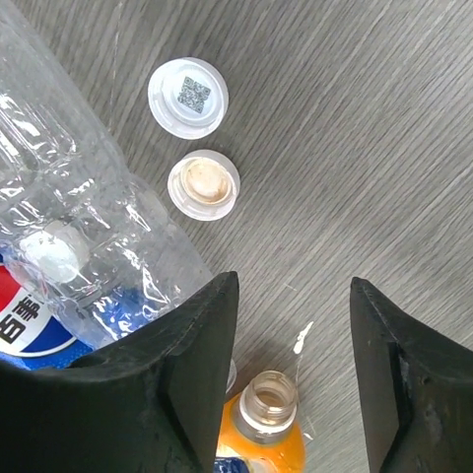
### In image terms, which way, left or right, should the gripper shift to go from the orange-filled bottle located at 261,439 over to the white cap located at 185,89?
left

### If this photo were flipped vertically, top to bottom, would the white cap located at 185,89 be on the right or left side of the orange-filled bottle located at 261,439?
left

